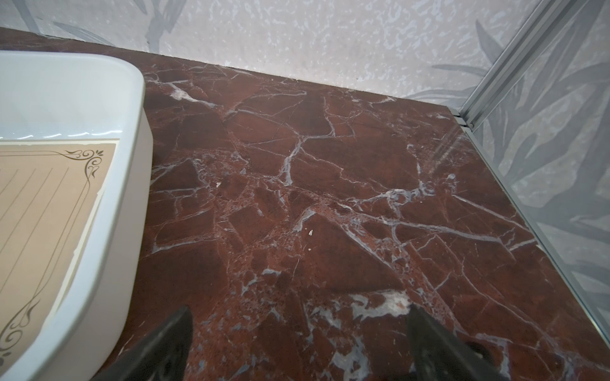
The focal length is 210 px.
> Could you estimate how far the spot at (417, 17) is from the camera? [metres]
0.338 m
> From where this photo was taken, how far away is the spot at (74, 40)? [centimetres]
34.8 cm
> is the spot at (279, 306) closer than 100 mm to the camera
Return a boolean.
False
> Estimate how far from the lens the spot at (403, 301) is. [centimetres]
17.3 cm
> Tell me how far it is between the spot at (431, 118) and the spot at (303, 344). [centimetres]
36.9 cm
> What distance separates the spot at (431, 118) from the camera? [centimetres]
35.6 cm
